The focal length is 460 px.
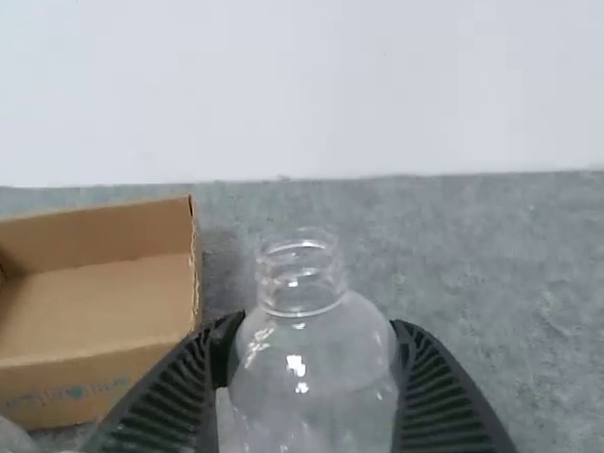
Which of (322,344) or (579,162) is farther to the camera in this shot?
(579,162)

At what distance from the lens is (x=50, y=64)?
0.434m

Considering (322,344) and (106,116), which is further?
(106,116)

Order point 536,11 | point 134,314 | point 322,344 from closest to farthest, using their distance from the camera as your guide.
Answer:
point 322,344 → point 134,314 → point 536,11

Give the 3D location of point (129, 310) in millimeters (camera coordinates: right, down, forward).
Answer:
(-124, 60, 337)

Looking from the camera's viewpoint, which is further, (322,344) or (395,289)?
(395,289)

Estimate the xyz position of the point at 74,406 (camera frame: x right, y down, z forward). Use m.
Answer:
(-0.123, 0.098, 0.255)

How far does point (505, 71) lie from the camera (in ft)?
1.437

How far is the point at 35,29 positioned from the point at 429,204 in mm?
389

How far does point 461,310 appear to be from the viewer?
322 mm

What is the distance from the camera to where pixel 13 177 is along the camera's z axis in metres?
0.497

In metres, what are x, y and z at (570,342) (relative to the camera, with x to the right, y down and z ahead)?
(0.174, 0.075, 0.293)

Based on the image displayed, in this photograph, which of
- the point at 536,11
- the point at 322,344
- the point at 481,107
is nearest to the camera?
the point at 322,344

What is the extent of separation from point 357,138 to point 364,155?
2.0 centimetres

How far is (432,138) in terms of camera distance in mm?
476

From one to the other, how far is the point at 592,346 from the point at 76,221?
372 millimetres

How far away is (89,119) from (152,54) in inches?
3.67

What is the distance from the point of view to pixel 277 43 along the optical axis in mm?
426

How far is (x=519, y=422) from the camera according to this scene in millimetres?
249

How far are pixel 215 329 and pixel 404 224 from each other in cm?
31.8

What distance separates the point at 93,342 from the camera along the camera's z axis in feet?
1.029

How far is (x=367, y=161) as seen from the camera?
0.489m

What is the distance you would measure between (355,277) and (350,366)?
0.249 meters
